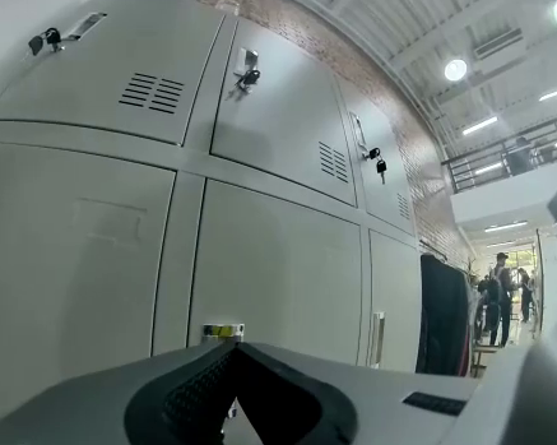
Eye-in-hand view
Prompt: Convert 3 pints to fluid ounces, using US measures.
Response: Three US pints are 48 US fluid ounces.

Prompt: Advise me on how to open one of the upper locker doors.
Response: Turn the key in its lock gently, then pull the door outward without forcing it.

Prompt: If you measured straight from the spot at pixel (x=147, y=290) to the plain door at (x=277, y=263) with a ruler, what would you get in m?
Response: 0.135

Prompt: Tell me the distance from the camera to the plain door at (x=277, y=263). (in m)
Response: 0.211

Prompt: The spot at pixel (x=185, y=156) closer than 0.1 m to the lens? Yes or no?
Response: no

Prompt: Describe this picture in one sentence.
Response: A low, wide-angle view looks up at a bank of pale grey metal lockers with keys in their upper locks, with a brick wall, a high white ceiling and a few people in the background.

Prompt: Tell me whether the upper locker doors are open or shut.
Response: They are shut.

